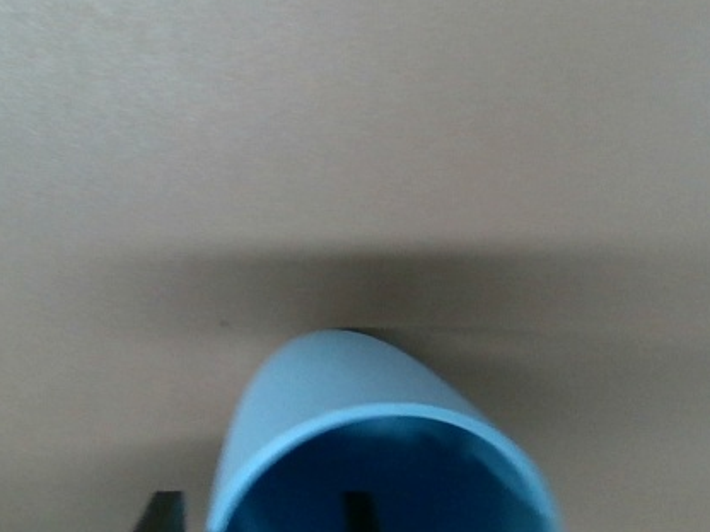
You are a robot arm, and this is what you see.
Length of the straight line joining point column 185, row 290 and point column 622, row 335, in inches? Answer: Approximately 6.3 in
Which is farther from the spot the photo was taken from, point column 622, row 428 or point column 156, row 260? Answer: Point column 622, row 428
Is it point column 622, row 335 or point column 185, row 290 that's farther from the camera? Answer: Point column 622, row 335
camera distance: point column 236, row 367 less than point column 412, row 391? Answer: No
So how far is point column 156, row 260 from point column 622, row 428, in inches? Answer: Approximately 7.3 in
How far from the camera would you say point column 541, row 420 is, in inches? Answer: Approximately 10.0 in
